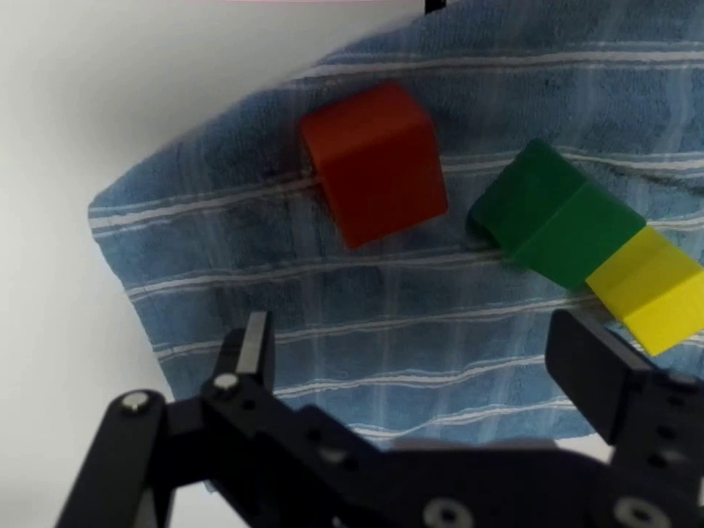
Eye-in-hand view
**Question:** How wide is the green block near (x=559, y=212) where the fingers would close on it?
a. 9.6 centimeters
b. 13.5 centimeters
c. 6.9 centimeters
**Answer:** c

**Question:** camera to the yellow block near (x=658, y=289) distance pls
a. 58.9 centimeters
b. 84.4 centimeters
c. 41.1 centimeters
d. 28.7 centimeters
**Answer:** d

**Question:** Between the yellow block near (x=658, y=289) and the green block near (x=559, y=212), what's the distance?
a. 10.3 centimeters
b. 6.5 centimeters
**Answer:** a

